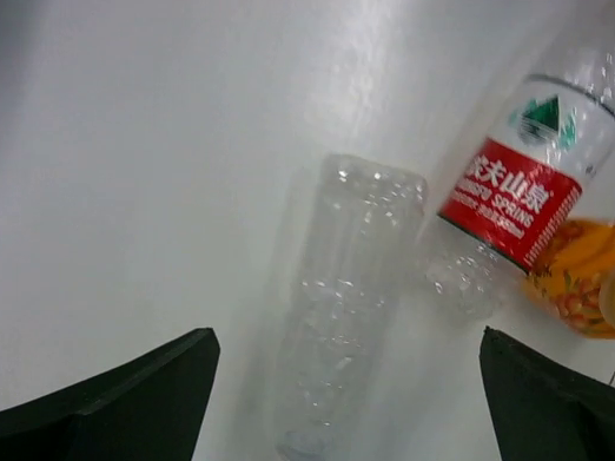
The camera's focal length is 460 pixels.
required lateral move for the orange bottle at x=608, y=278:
right
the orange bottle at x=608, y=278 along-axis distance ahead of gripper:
5.5 centimeters
